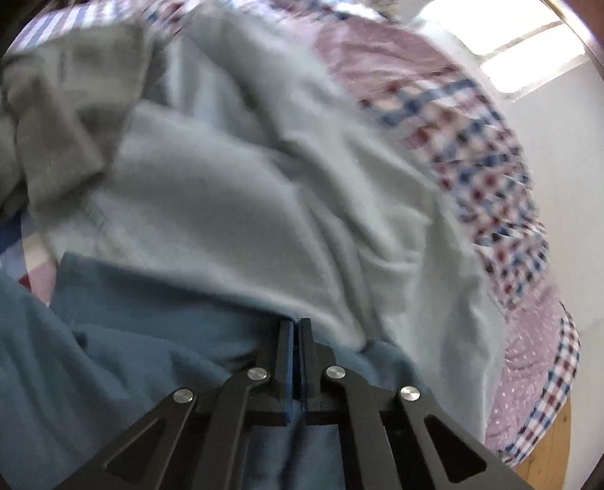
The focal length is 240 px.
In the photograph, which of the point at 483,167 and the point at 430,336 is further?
the point at 483,167

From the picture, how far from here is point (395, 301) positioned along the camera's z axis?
215 millimetres

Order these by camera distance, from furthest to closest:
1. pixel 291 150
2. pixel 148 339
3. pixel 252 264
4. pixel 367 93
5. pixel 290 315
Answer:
pixel 367 93 > pixel 291 150 > pixel 252 264 > pixel 290 315 > pixel 148 339

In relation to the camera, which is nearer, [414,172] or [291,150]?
[291,150]

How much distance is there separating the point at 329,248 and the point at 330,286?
0.031 meters

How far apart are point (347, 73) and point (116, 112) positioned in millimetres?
345

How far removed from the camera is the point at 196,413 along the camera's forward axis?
5.6 cm

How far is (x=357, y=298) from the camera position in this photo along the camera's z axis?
0.194 m

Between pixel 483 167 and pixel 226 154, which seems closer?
pixel 226 154

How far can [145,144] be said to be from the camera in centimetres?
11.7

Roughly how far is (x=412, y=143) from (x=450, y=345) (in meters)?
0.298

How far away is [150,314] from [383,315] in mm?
189

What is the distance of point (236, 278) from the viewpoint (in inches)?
5.61

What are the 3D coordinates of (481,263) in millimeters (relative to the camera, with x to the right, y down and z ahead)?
(291, 23, 309)

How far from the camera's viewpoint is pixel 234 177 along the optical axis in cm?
14.5

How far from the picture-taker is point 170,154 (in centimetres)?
12.5

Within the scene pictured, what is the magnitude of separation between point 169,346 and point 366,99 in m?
0.377

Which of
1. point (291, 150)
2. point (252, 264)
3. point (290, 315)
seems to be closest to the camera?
point (290, 315)

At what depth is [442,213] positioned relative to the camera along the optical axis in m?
0.281

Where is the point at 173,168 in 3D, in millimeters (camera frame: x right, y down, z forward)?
(-77, -48, 126)

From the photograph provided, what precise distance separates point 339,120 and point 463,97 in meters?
0.335

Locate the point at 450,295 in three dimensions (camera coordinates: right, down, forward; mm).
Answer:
(204, 65, 279)

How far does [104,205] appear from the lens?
105 mm
